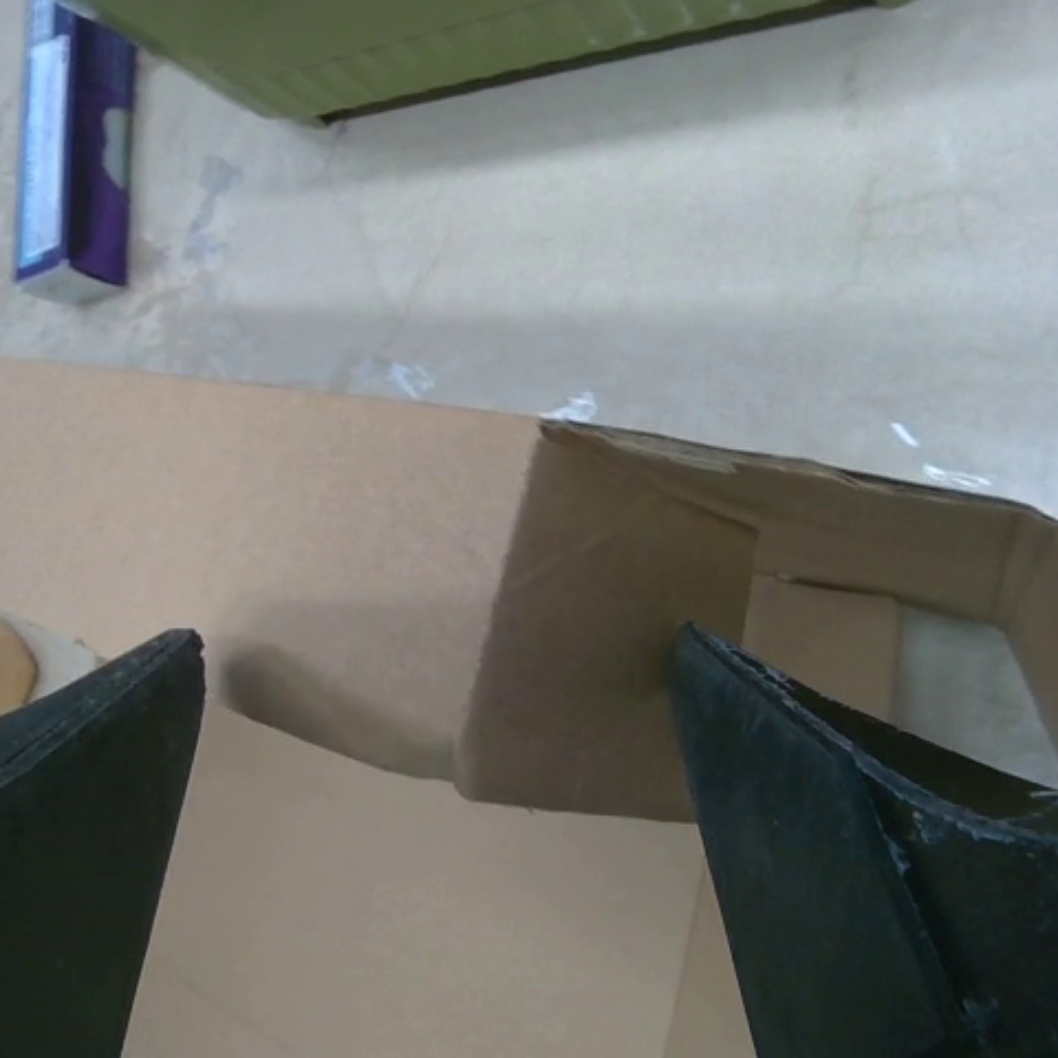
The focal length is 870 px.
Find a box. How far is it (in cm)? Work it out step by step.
Location: (78, 100)
Endpoints: (20, 150), (128, 155)
Span in pixels = √((128 - 20)² + (155 - 150)²) = 108 px
Real span ≈ 5.8 cm
Distance from the camera = focal length × real span / span in pixels = 870 × 5.8 / 108 = 46.7 cm
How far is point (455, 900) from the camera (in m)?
0.333
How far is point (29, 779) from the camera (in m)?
0.088
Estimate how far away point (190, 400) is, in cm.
17.3
